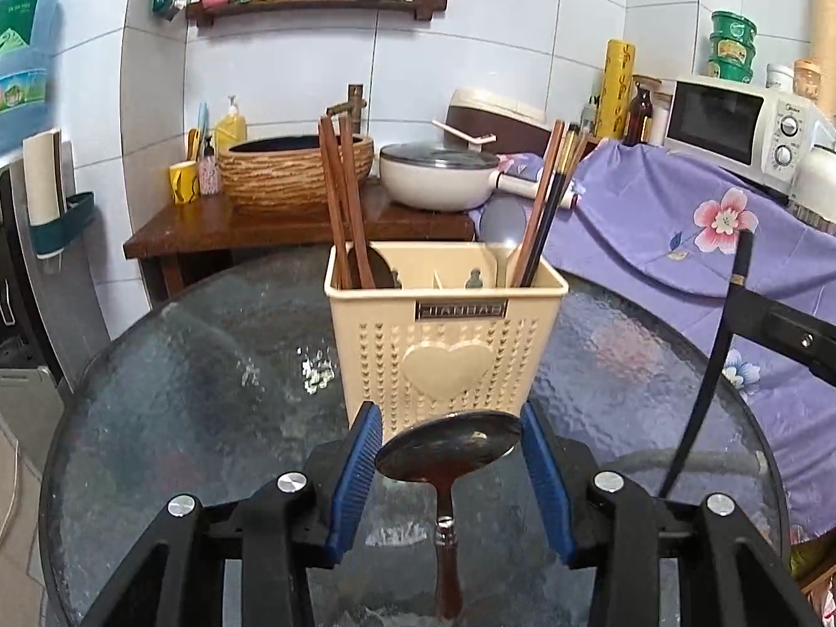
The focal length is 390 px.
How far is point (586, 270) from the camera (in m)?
0.805
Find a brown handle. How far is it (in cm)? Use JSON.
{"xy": [325, 128], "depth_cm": 21.9}
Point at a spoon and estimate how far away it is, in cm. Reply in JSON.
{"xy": [445, 449], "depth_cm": 10.9}
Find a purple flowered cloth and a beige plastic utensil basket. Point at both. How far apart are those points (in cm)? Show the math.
Purple flowered cloth: at (656, 223), depth: about 83.4 cm
Beige plastic utensil basket: at (438, 346), depth: about 23.0 cm
Difference in the image plane: about 55.3 cm
Depth difference = 83.4 - 23.0 = 60.4 cm
Straight-line distance = sqrt(difference in the image plane^2 + depth difference^2) = sqrt(55.3^2 + 60.4^2) = 81.9 cm
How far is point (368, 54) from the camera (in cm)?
96.5
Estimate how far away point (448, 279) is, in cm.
28.4
